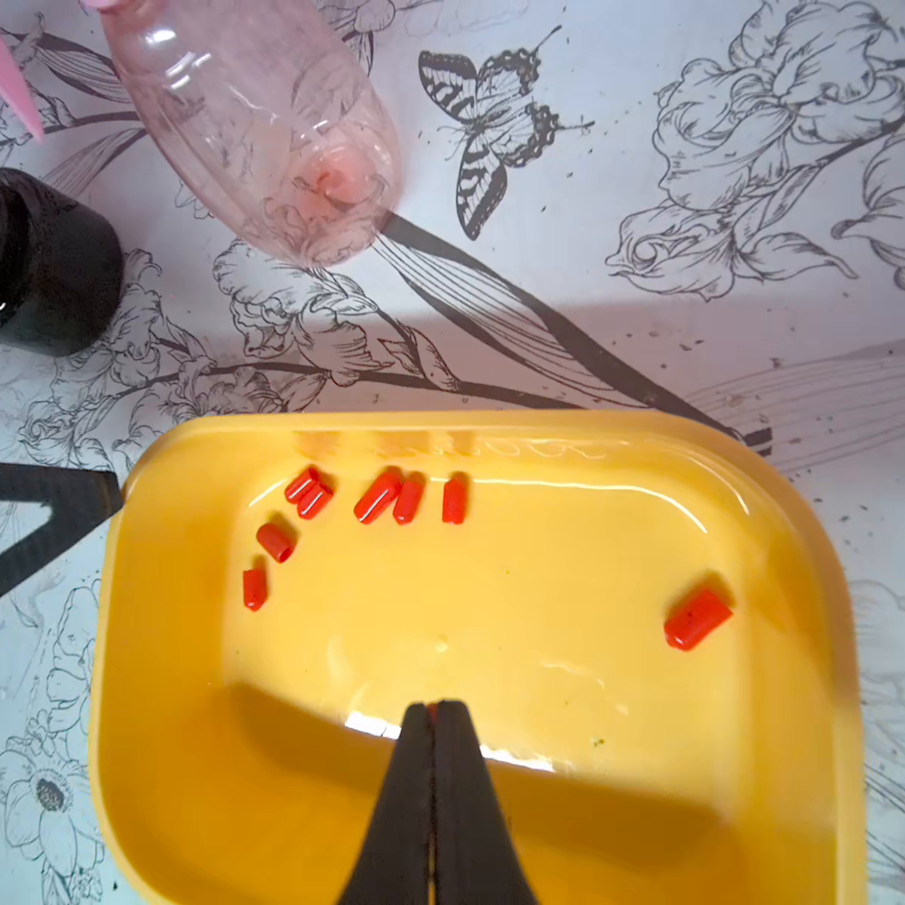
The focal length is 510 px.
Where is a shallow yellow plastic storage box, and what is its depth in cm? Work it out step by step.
Position in the image: (685, 789)
Opposite edges: (96, 658), (854, 658)
Apparent size = 854 - 96 = 758 px
Real size ≈ 24.7 cm
Depth = focal length · real size / apparent size = 510 · 24.7 / 758 = 16.6 cm
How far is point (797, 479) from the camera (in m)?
0.181
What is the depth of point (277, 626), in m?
0.245
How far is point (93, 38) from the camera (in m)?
0.344
